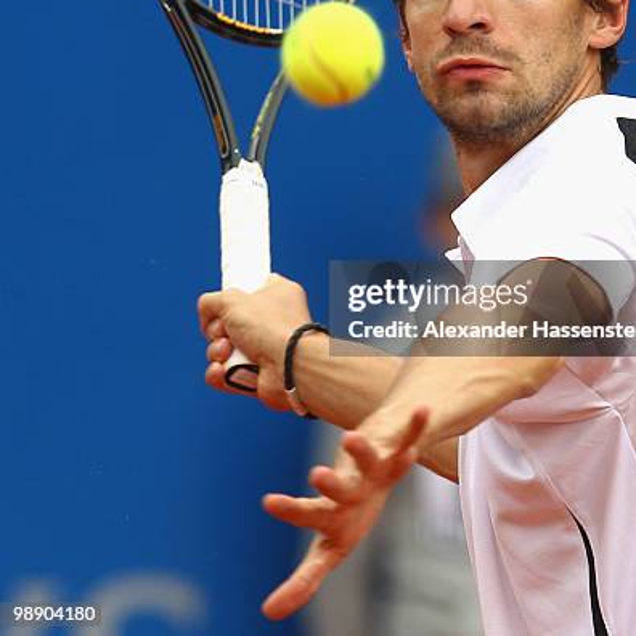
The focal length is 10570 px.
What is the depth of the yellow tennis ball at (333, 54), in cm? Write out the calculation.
Edges: (335, 1), (335, 107)
Physical size ≈ 6.8 cm
Size in pixels = 107 - 1 = 106 px
Depth = focal length * physical size / size in pixels = 10570 * 6.8 / 106 = 678.1 cm
